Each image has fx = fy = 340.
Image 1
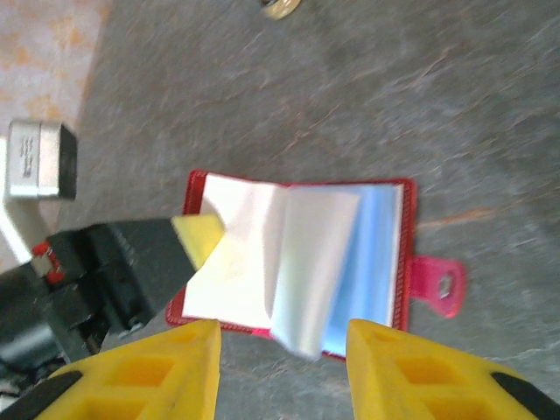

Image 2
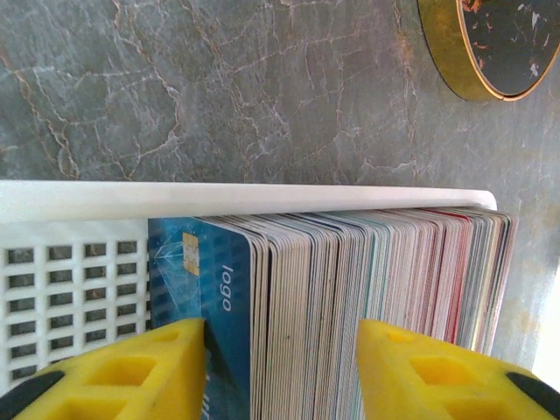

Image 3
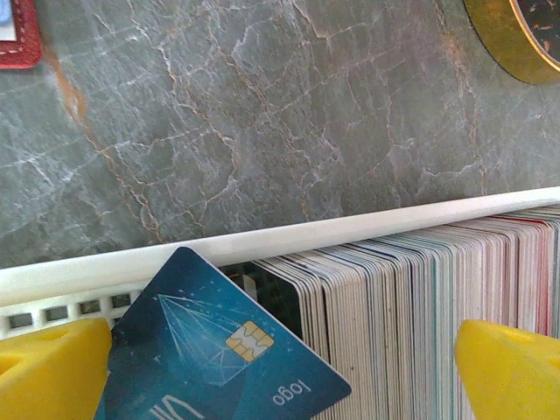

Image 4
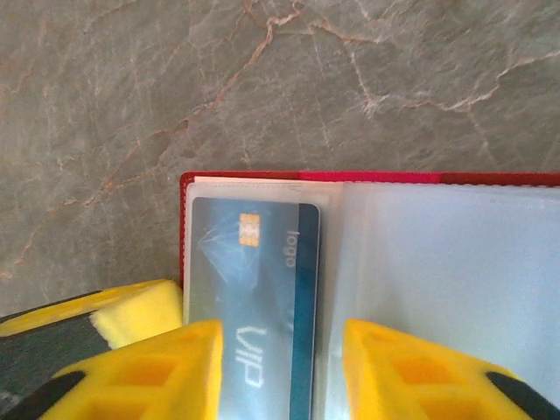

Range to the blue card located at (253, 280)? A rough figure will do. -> Approx. 11 centimetres.
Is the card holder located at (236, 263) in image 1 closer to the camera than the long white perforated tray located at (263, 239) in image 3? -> No.
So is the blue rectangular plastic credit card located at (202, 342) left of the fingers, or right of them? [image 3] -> Left.
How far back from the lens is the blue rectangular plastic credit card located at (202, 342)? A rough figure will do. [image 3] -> Approx. 9 centimetres.
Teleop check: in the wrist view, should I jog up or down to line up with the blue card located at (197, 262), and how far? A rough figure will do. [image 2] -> 2 centimetres up.
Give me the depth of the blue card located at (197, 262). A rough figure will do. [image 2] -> Approx. 9 centimetres.
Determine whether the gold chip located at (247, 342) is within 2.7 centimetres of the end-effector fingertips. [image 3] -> Yes.
